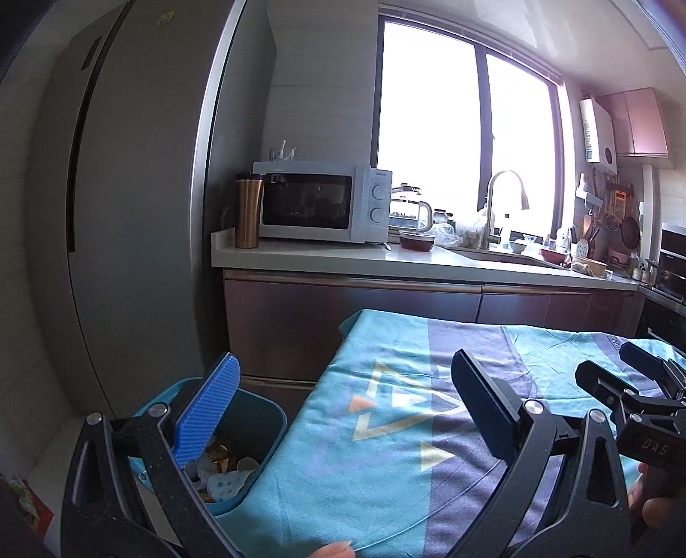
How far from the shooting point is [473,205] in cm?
133.4

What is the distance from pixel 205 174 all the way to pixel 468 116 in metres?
1.42

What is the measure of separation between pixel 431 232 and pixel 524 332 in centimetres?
74.7

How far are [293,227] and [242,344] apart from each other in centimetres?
38.2

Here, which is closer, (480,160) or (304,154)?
(304,154)

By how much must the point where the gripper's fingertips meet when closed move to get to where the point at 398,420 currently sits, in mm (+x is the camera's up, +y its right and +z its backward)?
(-109, 54, -108)

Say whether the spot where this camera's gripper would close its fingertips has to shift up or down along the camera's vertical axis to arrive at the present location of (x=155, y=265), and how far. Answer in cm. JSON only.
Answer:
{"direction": "up", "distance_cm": 6.7}

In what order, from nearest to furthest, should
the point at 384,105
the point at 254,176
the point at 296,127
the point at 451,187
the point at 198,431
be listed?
the point at 198,431, the point at 254,176, the point at 296,127, the point at 384,105, the point at 451,187

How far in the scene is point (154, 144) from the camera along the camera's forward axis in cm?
43.9

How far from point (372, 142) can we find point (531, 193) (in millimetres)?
1102

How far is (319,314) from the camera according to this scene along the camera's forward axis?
674 millimetres

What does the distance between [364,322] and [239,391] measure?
248 mm

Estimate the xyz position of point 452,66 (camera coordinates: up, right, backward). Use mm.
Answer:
(1268, 646, -1103)

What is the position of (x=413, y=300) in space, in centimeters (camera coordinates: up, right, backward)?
(-5.9, 18.2, -68.5)

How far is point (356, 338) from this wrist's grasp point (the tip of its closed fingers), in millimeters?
290

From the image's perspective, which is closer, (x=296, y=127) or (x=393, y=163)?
(x=296, y=127)

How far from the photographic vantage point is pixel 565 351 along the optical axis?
0.37 meters

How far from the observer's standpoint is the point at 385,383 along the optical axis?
0.30m

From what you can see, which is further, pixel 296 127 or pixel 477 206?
pixel 477 206

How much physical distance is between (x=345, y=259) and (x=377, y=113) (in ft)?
3.13

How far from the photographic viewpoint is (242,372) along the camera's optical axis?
0.71 metres

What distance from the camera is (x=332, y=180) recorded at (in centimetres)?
76.3

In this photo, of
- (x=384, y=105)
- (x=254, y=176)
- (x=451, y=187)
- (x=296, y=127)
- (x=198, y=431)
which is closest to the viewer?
(x=198, y=431)

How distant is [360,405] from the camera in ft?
0.85

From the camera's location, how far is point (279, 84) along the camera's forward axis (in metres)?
0.97

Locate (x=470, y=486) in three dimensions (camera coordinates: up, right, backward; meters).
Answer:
(-0.175, 0.106, -0.152)

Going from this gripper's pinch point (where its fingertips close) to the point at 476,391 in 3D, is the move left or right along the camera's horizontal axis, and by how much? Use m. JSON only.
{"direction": "right", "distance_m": 0.050}
